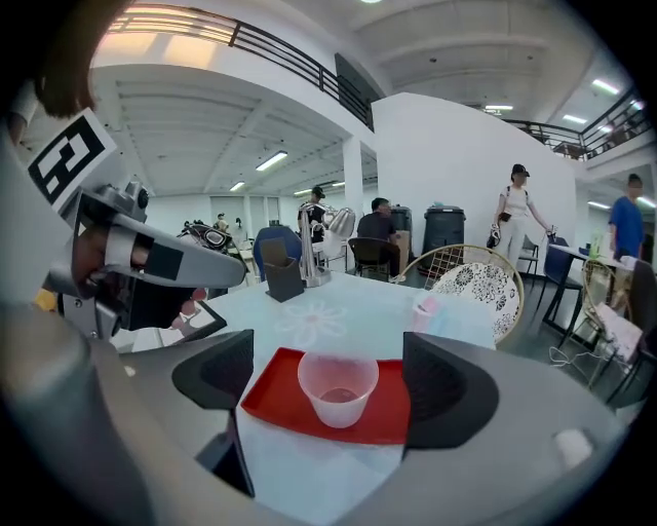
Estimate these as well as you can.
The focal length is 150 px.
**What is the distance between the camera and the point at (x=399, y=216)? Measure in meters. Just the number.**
2.18

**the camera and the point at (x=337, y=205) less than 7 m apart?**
Yes

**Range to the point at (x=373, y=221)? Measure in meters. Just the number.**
1.63

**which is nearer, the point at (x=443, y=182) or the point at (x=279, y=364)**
point at (x=279, y=364)

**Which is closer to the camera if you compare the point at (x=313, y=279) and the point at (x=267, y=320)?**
point at (x=267, y=320)

